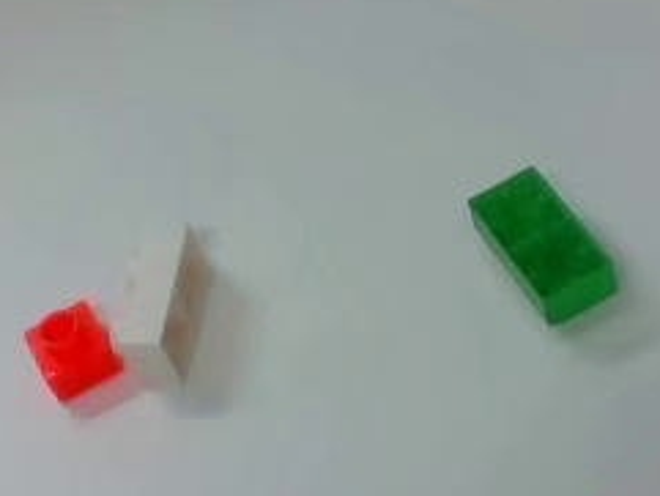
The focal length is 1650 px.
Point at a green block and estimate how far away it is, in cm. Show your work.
Position in the image: (565, 272)
Opposite edges: (499, 184), (591, 307)
Span in pixels = √((591 − 499)² + (307 − 184)²) = 154 px
Real span ≈ 3.1 cm
Depth = focal length × real span ÷ span in pixels = 1650 × 3.1 ÷ 154 = 33.2 cm
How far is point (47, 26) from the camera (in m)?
0.426
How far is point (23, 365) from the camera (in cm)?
36.0
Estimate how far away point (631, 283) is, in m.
0.327
